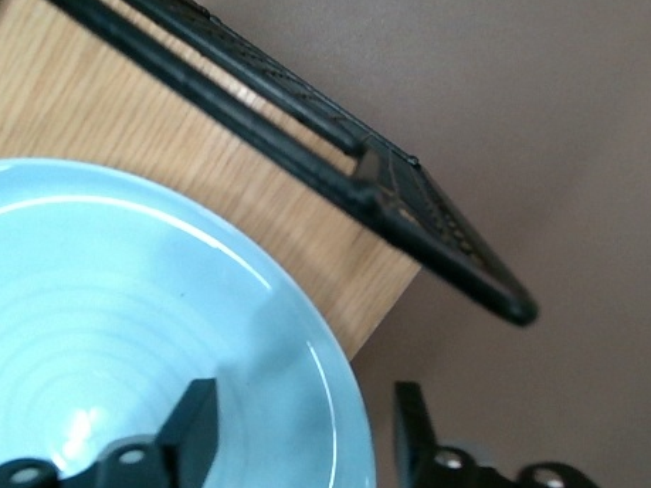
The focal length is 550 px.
what depth is the spot at (226, 271) at
Options: 49.1 centimetres | 16.7 centimetres | 28.6 centimetres | 84.3 centimetres
=> 16.7 centimetres
Distance from camera to the spot at (68, 44): does it exceed 36 centimetres?
Options: Yes | No
=> No
Estimate how far the spot at (247, 379) lies from the spot at (68, 44) in the physical scene.
Options: 16.2 centimetres | 11.3 centimetres
=> 11.3 centimetres
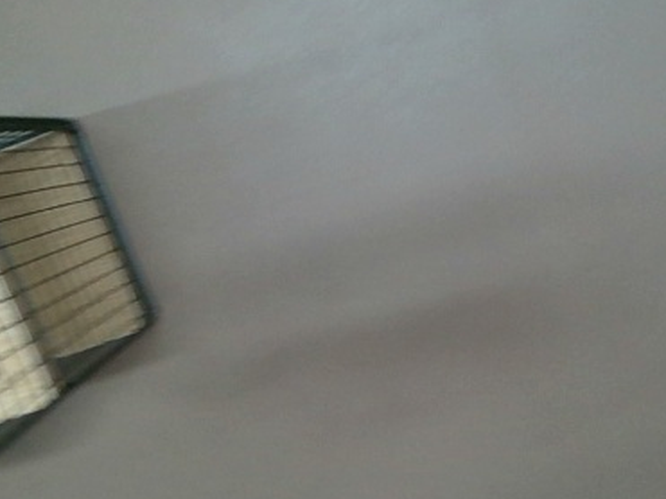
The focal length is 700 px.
what depth is the spot at (404, 33) at
Options: 47.2 centimetres | 85.6 centimetres
=> 47.2 centimetres
Distance from camera to the spot at (564, 173): does it exceed 100 centimetres?
Options: No | Yes
=> No
Estimate how far the spot at (404, 70) lies from the spot at (512, 79) in the physical scene.
Options: 7.3 centimetres | 4.9 centimetres
=> 7.3 centimetres
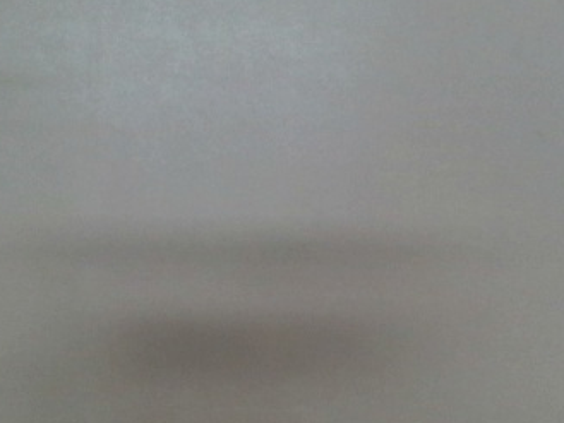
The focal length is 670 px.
what depth is the spot at (270, 269) at
Options: 39.7 centimetres | 80.4 centimetres | 56.5 centimetres
=> 56.5 centimetres
Distance from camera to the spot at (516, 288): does it exceed 100 centimetres?
Options: No | Yes
=> No
Estimate how far the spot at (516, 288) lies from the spot at (316, 185) in the physical scene.
Options: 19.7 centimetres | 45.2 centimetres | 29.9 centimetres | 68.4 centimetres
=> 19.7 centimetres
